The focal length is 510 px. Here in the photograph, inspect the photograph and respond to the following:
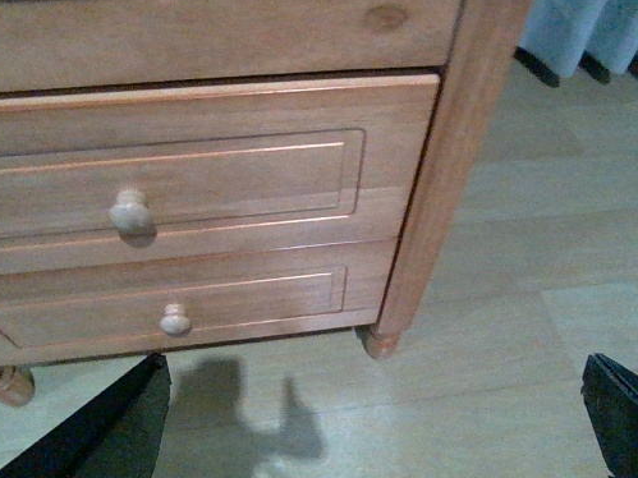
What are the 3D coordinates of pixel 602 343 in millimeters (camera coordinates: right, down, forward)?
(361, 132, 630)

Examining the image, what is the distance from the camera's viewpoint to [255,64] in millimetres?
260

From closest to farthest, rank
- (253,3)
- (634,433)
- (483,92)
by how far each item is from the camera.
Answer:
(634,433), (253,3), (483,92)

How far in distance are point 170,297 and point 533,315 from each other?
0.469 m

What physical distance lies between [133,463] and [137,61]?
0.213 meters

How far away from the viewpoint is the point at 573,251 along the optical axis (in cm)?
71.6

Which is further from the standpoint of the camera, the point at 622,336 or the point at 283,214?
the point at 622,336

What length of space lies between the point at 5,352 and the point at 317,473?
323 mm

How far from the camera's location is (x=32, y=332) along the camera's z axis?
43.1cm

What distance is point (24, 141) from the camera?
10.72 inches

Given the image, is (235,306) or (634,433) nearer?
(634,433)

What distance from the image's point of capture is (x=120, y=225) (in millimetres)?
318

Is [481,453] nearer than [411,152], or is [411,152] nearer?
[411,152]

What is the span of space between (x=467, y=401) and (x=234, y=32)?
0.489 metres

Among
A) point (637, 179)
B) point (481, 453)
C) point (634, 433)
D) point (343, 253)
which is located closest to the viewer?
point (634, 433)

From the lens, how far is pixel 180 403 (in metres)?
0.570

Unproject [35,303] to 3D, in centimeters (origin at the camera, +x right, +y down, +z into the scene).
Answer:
(-21.9, 5.0, 39.3)

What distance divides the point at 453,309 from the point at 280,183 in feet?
1.320

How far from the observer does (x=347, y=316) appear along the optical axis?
499 mm

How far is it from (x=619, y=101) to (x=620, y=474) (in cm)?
101.1

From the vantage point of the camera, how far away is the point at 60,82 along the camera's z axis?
252 mm

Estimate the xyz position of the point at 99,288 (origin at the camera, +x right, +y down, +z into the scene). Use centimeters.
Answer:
(-16.6, 3.7, 38.7)

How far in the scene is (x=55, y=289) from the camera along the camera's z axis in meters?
0.381
